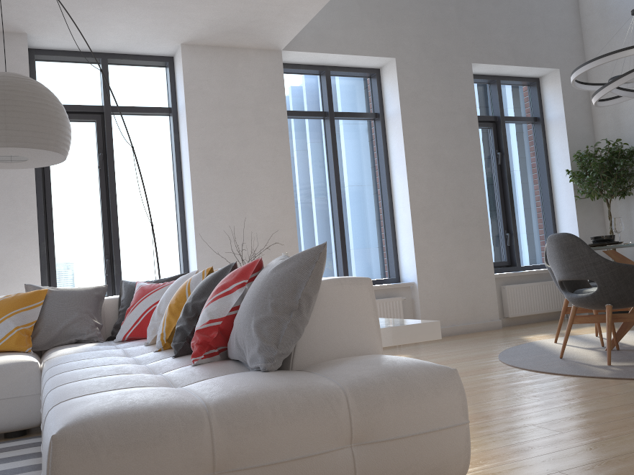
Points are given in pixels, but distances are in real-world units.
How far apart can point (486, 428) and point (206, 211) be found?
364 cm

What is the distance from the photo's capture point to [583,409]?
3.05m

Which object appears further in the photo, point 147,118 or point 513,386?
point 147,118

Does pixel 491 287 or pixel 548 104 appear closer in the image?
pixel 491 287

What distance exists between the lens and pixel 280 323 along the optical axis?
2.18 metres

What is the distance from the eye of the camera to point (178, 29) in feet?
18.3

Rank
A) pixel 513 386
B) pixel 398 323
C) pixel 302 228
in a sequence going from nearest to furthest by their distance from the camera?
pixel 398 323 → pixel 513 386 → pixel 302 228

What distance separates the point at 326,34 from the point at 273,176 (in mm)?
1626

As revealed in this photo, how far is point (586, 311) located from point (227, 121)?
3.59 meters

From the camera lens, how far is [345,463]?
6.08 ft

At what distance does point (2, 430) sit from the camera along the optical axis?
135 inches

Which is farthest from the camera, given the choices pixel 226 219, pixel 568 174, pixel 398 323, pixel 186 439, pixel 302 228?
pixel 568 174

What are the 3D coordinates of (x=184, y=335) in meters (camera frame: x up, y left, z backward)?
(-0.44, 0.60, -2.87)

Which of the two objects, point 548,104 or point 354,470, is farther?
point 548,104

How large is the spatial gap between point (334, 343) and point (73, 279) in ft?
13.2

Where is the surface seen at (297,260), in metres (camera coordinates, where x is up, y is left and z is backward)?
(-0.08, 0.07, -2.24)

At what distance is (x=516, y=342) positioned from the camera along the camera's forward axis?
226 inches

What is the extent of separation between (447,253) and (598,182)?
2.17m

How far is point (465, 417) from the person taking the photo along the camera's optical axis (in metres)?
2.03

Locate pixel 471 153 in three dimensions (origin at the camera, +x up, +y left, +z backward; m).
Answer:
(0.94, -1.71, -7.09)

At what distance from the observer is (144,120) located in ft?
20.2

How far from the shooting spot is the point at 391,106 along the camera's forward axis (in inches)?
273

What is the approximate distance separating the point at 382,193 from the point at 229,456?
5587 millimetres
